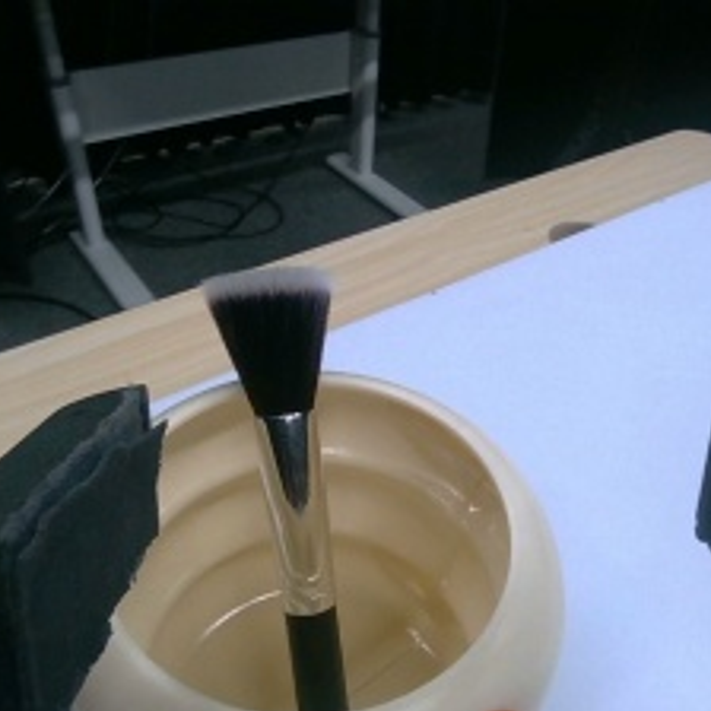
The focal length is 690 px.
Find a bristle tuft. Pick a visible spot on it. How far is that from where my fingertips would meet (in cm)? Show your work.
Where the fingertips would meet: at (427, 427), depth ~ 11.4 cm
Bristle tuft: at (268, 303), depth ~ 14.8 cm
Forward = object depth - fingertip depth = 14.8 - 11.4 = 3.4 cm
Right of the fingertips ~ -3.1 cm
Down from the fingertips ~ -2.4 cm
Total distance = sqrt(forward**2 + right**2 + down**2) = sqrt(3.4**2 + (-3.1)**2 + (-2.4)**2) = 5.2 cm
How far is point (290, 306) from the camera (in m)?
0.15
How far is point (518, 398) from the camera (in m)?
0.32
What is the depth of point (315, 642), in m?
0.16
